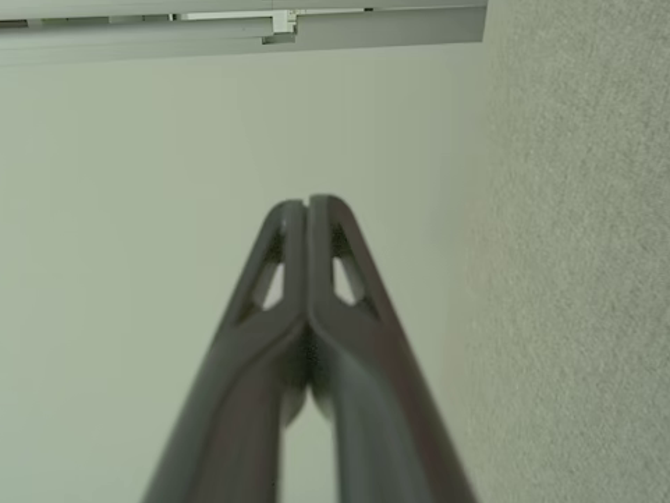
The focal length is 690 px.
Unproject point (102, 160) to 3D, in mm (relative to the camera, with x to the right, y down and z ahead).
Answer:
(-284, -110, 814)

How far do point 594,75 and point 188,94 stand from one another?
0.587 metres

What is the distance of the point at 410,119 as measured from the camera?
813 mm

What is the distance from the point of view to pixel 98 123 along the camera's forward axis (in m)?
0.781

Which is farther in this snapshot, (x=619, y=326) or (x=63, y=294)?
(x=63, y=294)

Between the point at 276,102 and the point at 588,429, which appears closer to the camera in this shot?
the point at 588,429

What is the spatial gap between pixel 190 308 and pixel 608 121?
80.3 centimetres

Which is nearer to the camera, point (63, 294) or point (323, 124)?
point (323, 124)

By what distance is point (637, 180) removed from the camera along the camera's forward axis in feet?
0.771

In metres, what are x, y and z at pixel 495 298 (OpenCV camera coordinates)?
(0.087, 0.025, 0.387)

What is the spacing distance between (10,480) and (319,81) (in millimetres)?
920

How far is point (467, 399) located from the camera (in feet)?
1.517

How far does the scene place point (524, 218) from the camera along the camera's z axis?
33.4 cm

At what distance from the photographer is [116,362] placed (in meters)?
1.042

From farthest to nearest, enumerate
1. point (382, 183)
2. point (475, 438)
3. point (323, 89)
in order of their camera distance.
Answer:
point (382, 183) > point (323, 89) > point (475, 438)

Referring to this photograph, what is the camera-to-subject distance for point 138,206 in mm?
861

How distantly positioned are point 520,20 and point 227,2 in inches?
17.63

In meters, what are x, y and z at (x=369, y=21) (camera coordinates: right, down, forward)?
(0.039, -0.251, 0.730)

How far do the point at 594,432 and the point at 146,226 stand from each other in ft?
2.286

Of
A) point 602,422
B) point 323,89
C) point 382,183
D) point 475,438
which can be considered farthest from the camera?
point 382,183

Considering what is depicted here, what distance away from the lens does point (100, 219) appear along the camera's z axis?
0.871 meters

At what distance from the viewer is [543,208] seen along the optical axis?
12.18 inches

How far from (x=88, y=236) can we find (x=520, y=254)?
2.228ft
